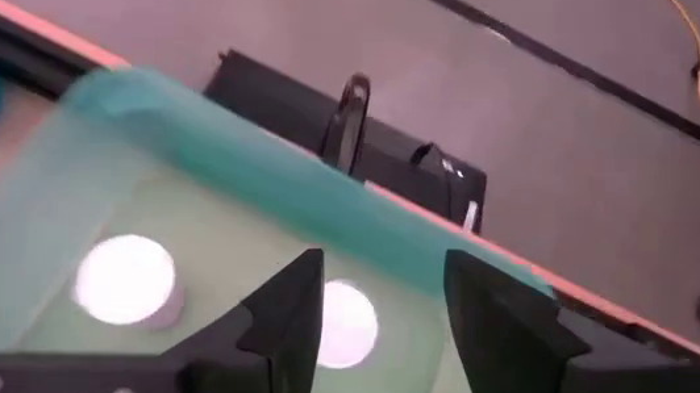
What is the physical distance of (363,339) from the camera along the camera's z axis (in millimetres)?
137

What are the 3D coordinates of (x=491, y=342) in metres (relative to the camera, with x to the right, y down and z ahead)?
(0.027, 0.028, 0.081)

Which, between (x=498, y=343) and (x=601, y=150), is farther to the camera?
(x=601, y=150)

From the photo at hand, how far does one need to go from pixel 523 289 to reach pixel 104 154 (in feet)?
0.578

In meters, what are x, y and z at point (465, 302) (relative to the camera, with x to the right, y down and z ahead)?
(0.025, 0.023, 0.092)

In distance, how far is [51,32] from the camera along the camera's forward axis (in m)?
0.194

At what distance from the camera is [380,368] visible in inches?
7.71

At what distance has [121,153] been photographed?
0.188 meters

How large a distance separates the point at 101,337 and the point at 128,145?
0.266 feet

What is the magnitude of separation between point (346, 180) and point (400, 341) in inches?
3.62

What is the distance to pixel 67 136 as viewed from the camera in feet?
0.473

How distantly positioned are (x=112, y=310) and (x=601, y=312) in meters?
0.223

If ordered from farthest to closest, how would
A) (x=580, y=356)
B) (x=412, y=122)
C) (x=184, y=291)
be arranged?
(x=412, y=122) → (x=184, y=291) → (x=580, y=356)

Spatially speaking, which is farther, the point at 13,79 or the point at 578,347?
the point at 13,79

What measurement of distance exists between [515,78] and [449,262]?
0.780 m

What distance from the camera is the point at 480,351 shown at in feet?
0.282

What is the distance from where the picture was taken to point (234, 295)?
19.0 centimetres

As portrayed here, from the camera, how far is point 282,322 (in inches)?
2.86

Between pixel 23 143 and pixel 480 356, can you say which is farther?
pixel 23 143

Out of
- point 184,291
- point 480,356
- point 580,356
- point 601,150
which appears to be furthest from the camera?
point 601,150

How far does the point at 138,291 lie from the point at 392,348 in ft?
0.394

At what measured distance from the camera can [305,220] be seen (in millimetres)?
199

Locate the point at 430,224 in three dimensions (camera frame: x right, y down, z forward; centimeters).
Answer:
(3.0, 1.0, 16.0)
